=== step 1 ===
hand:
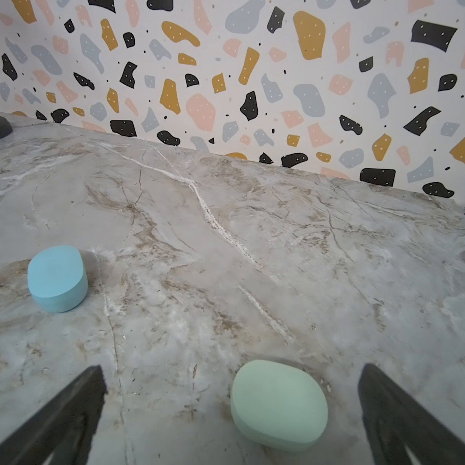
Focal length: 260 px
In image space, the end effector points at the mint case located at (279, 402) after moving down.
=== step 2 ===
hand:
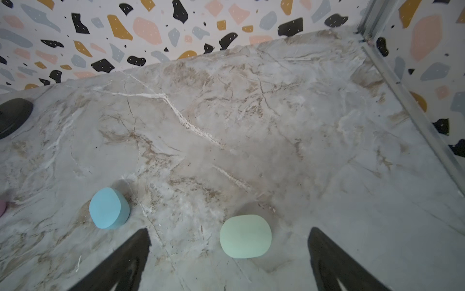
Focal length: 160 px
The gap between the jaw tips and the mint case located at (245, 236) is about 4 inches.
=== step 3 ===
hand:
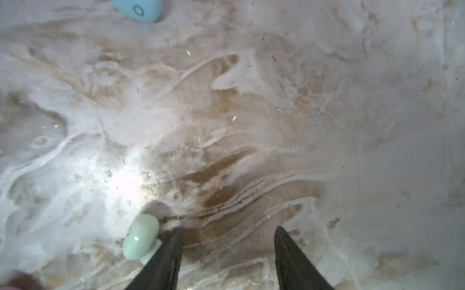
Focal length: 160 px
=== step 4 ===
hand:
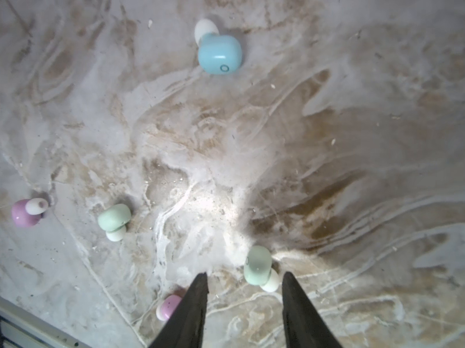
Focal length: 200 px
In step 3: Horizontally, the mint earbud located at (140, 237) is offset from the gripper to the left.
